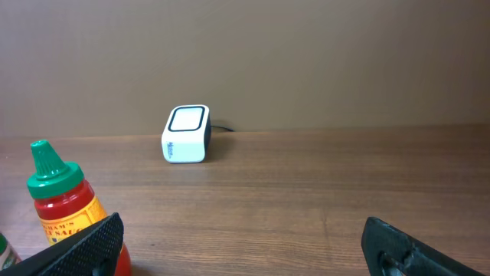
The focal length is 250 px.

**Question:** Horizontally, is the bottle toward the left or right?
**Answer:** left

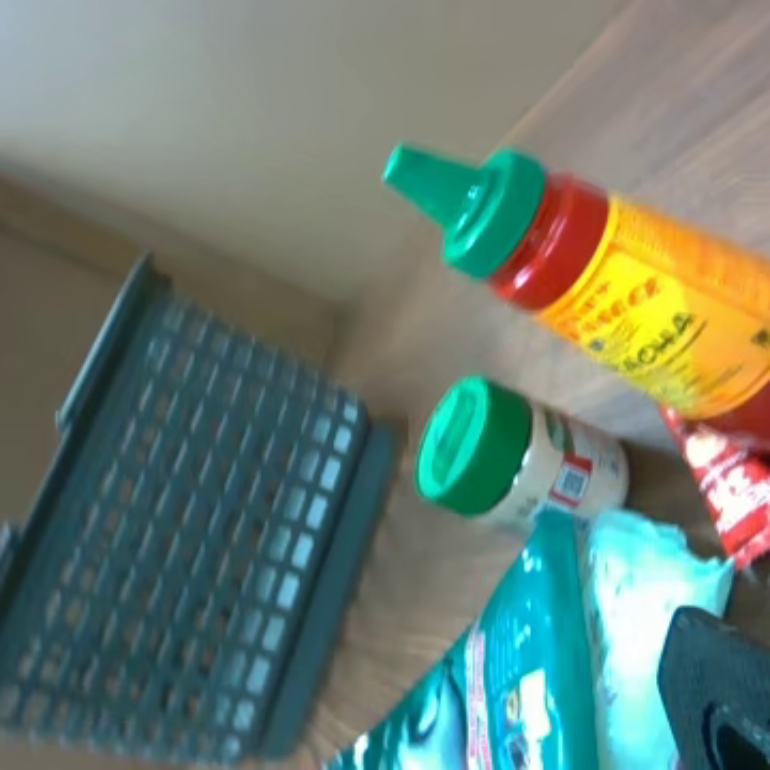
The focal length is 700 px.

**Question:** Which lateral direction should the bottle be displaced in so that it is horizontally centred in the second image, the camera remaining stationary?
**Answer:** left

